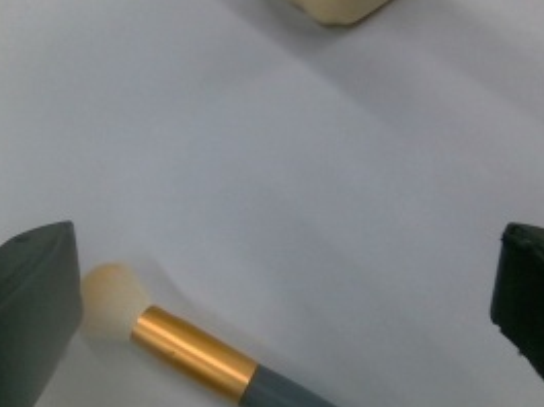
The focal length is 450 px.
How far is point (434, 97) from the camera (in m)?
0.220
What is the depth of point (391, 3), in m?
0.249
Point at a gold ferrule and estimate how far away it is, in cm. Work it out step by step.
Position in the image: (202, 358)
Opposite edges: (139, 318), (248, 384)
Span in pixels = √((248 − 139)² + (384 − 318)²) = 127 px
True span ≈ 4.6 cm
Distance from the camera = focal length × true span / span in pixels = 450 × 4.6 / 127 = 16.3 cm
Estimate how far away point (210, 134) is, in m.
0.220
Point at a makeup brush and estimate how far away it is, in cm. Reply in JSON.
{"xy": [124, 317], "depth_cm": 16.3}
